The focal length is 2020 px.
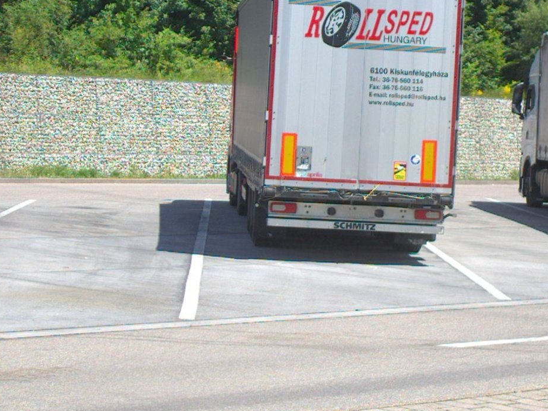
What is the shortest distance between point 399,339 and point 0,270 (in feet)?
24.1

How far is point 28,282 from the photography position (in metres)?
21.8

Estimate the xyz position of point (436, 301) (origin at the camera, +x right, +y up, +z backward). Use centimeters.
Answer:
(178, -104, -2220)

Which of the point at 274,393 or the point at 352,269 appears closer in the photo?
the point at 274,393

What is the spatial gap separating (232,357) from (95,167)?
3631cm

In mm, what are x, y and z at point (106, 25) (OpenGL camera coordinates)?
(-4712, 5049, -56865)

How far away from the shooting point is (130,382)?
530 inches

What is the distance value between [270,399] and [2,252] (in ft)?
44.5

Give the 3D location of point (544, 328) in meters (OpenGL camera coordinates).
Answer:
(2.49, -1.12, -18.73)

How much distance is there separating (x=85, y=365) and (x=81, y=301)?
5631mm

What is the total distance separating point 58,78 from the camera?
5181cm

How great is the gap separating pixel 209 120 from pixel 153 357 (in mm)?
40428

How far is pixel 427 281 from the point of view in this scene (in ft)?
80.1

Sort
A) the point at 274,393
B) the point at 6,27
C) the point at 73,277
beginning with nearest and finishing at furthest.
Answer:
1. the point at 274,393
2. the point at 73,277
3. the point at 6,27

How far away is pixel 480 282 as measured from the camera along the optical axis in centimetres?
2465

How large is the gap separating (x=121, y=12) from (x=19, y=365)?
43.0 m

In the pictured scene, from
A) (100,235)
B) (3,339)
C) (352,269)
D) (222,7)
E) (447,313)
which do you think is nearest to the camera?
(3,339)

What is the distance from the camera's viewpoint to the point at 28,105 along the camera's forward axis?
51068mm

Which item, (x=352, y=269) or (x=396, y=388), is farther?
(x=352, y=269)

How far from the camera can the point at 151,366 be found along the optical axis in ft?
47.9

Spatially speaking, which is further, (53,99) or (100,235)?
(53,99)

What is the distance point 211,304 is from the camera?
2057 centimetres

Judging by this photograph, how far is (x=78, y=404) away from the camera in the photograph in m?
12.0
